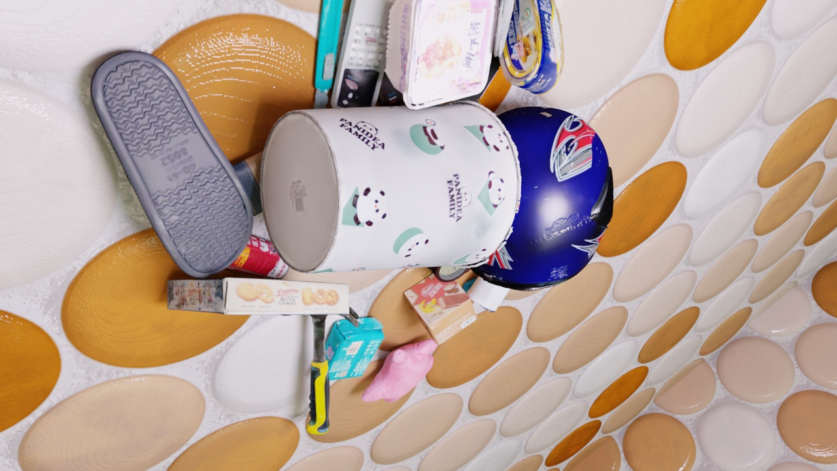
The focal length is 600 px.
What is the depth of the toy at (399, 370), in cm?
123.5
